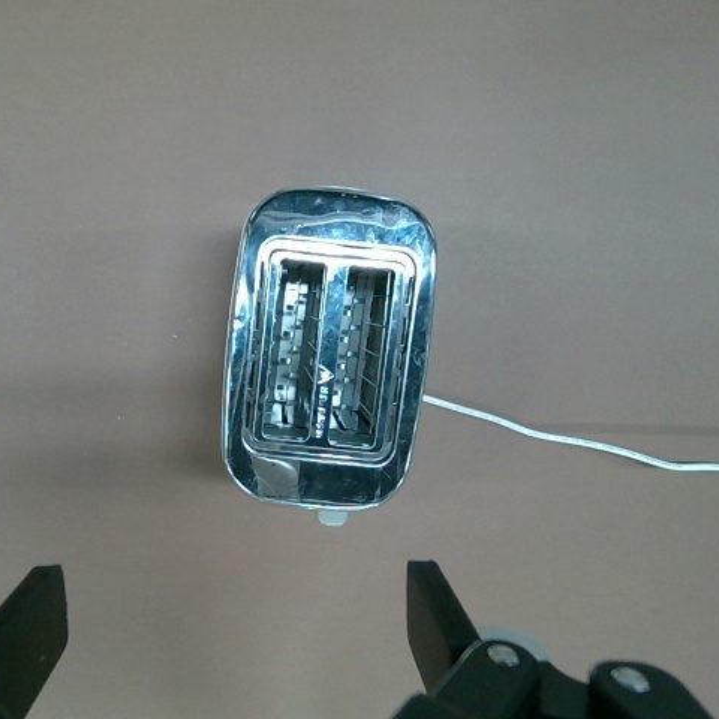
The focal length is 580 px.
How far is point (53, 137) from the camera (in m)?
0.607
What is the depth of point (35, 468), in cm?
64.4
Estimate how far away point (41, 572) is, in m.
0.150
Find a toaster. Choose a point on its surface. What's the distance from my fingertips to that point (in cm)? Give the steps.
Where the fingertips would meet: at (236, 572), depth ≈ 16.4 cm
Toaster: at (328, 360), depth ≈ 45.3 cm
Ahead = object depth - fingertip depth = 45.3 - 16.4 = 28.9 cm
Right of the fingertips ≈ 5.3 cm
Down from the fingertips ≈ -6.1 cm
Distance = √(ahead² + right² + down²) = √(28.9² + 5.3² + (-6.1)²) = 30.0 cm
